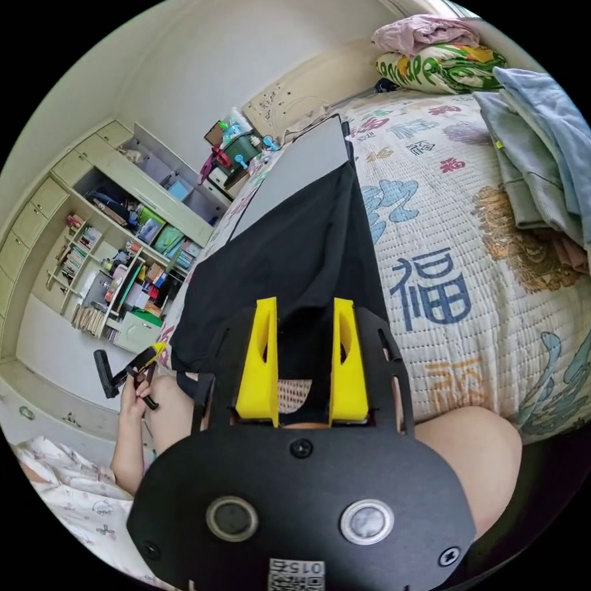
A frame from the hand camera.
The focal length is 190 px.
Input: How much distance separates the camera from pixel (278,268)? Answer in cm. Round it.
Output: 41cm
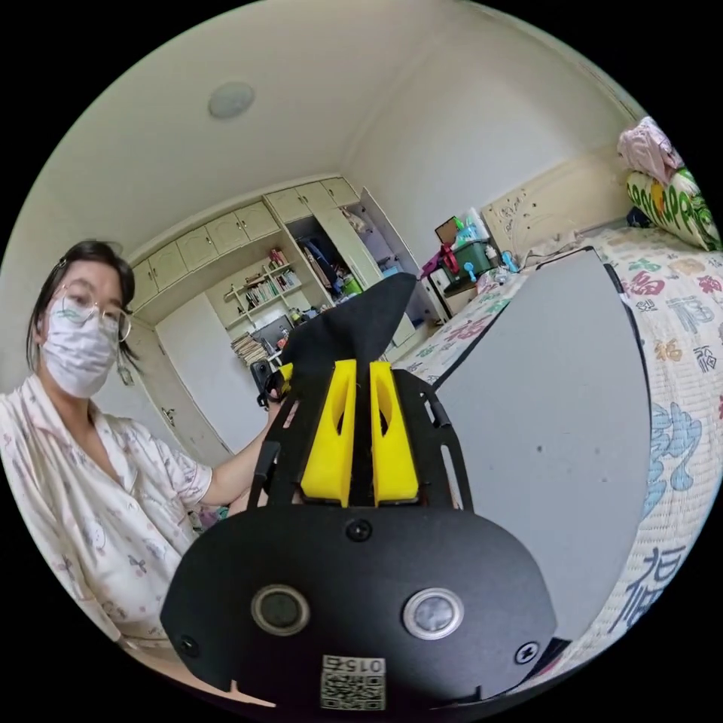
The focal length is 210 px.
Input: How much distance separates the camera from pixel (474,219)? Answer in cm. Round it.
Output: 231cm
